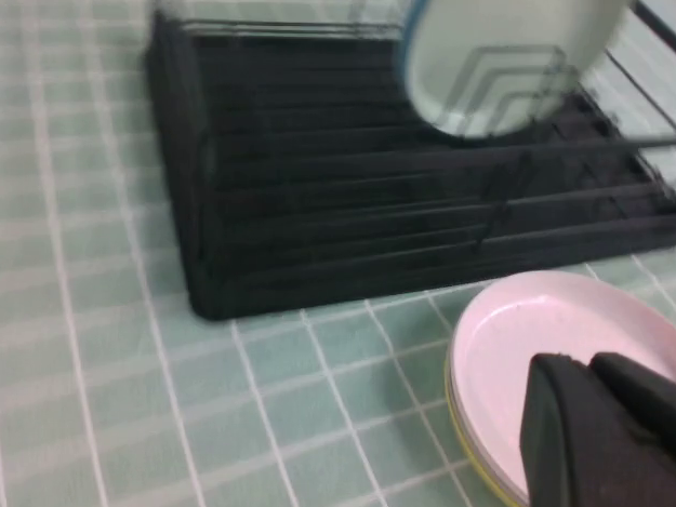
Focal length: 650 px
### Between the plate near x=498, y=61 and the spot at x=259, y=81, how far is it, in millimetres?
~215 mm

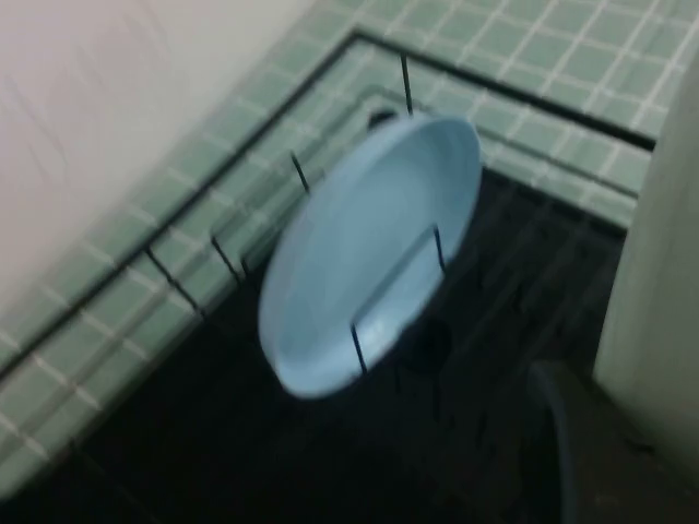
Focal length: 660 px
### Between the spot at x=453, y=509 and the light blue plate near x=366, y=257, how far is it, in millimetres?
~320 mm

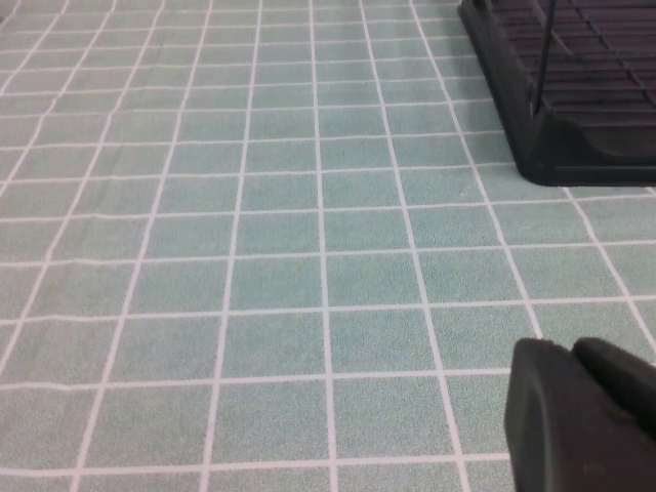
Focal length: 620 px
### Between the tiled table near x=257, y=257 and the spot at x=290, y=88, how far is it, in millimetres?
~209 mm

